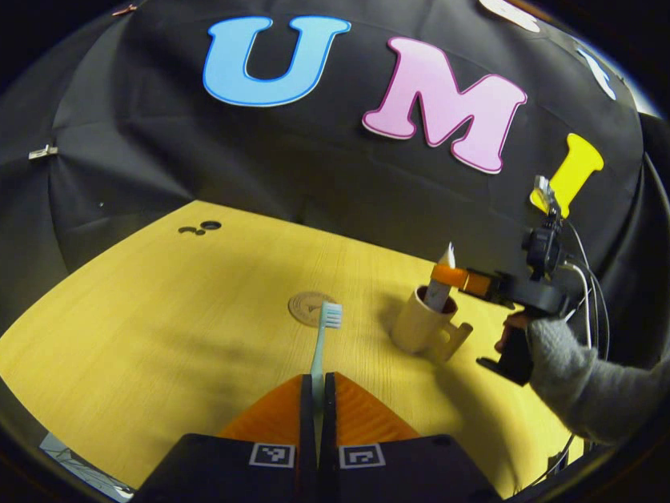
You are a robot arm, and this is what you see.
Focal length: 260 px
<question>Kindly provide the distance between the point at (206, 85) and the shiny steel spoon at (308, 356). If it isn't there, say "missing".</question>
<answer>missing</answer>
<question>Give the pixel coordinates of a pale yellow wood-grain desktop. If it isn't there, say "missing".</question>
<answer>(170, 331)</answer>
<question>How much distance separates the camera from the point at (128, 201)?</question>
<answer>55.9 cm.</answer>
